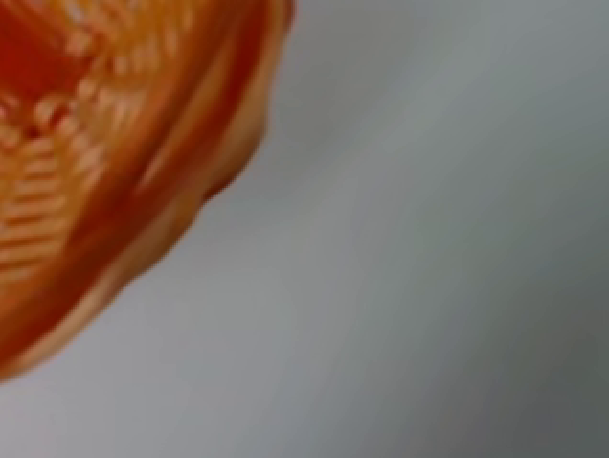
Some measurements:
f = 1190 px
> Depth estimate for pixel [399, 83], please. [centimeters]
That's 20.2 centimeters.
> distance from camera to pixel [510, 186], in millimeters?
Around 198 millimeters.
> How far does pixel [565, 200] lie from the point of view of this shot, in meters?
Looks like 0.197 meters.
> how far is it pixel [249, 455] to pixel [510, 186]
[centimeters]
Roughly 6.2 centimeters.
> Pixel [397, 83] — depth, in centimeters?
Pixel [397, 83] sits about 20.3 centimeters away.
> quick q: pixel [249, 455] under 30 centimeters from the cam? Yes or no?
Yes
